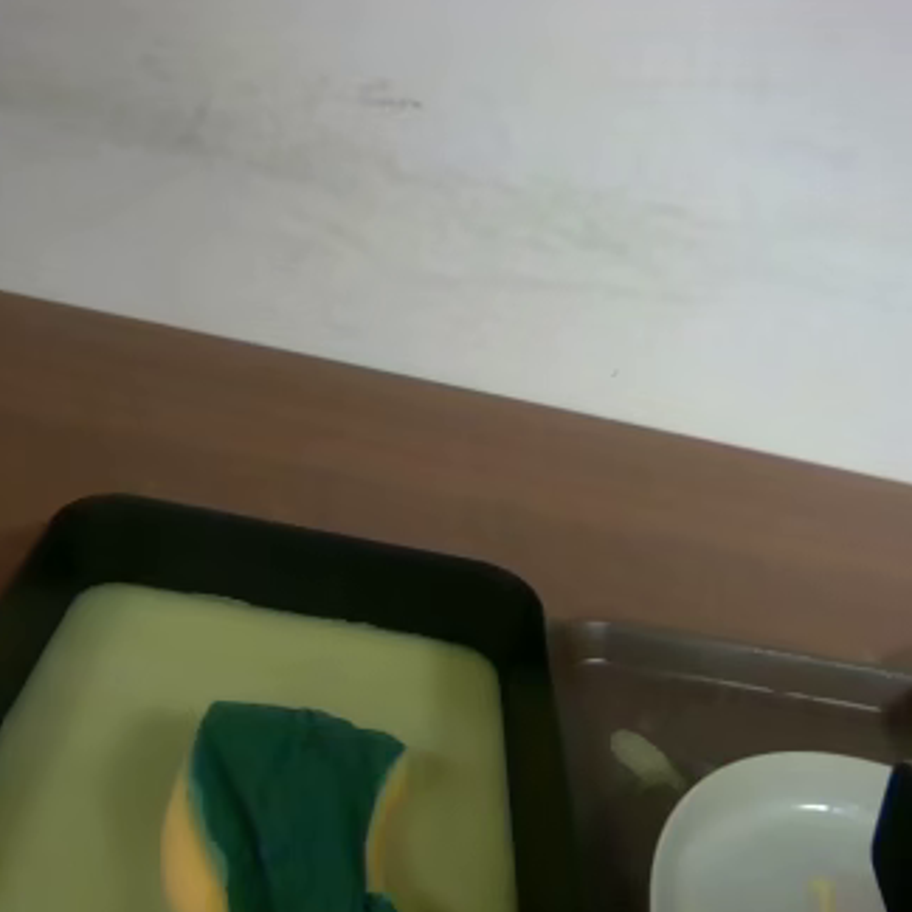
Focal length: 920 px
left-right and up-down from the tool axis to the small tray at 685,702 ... right: 0.108 metres; down: 0.181 metres
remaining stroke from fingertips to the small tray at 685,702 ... 0.242 metres
